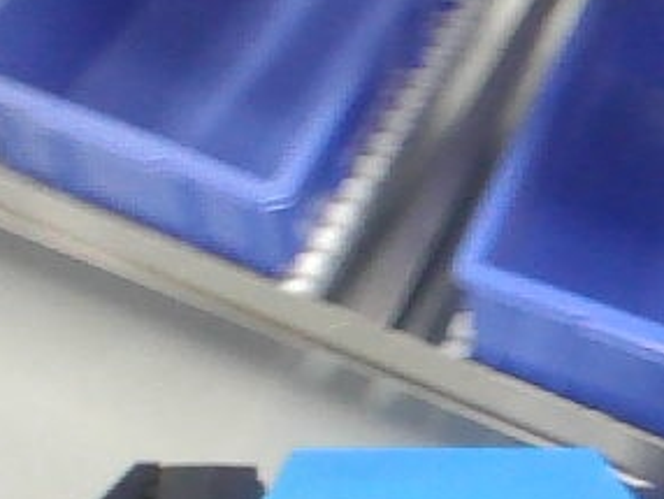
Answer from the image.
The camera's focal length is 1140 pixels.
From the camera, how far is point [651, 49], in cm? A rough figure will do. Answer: About 110 cm.
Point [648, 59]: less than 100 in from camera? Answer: Yes.
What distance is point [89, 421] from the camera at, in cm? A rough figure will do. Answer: About 109 cm.
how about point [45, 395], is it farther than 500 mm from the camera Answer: Yes.
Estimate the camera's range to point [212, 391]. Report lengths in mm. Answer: About 1134 mm.
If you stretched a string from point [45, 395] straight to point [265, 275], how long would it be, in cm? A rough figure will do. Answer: About 25 cm.
